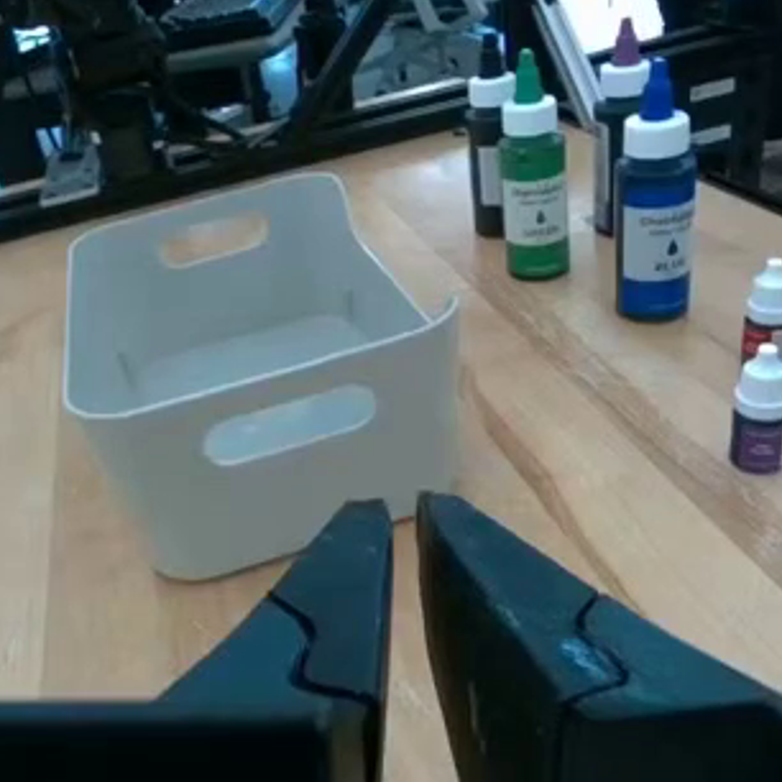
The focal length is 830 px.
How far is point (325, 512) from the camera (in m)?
0.30
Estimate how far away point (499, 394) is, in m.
0.38
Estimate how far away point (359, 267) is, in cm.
40.8
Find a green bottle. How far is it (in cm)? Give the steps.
Position in the image: (530, 146)
Opposite edges: (529, 52), (539, 279)
Apparent size = sqrt((539 - 529)^2 + (279 - 52)^2) = 227 px
Physical size: about 12.0 cm
Depth = focal length * physical size / apparent size = 830 * 12.0 / 227 = 43.9 cm
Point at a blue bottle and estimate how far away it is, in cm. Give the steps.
Position in the image: (655, 200)
Opposite edges: (647, 321), (664, 60)
Apparent size = sqrt((664 - 647)^2 + (321 - 60)^2) = 262 px
Physical size: about 12.0 cm
Depth = focal length * physical size / apparent size = 830 * 12.0 / 262 = 38.0 cm
